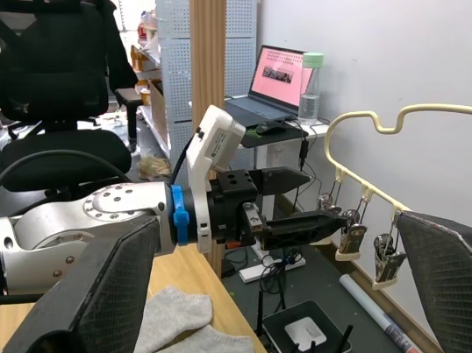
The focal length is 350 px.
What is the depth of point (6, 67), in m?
1.37
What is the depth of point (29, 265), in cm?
22.1
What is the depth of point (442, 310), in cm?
8.3
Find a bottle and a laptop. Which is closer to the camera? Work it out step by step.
Bottle: pixel (312, 62), depth ≈ 126.0 cm
Laptop: pixel (273, 97), depth ≈ 148.3 cm
Depths: 126.0 < 148.3
Closer: bottle
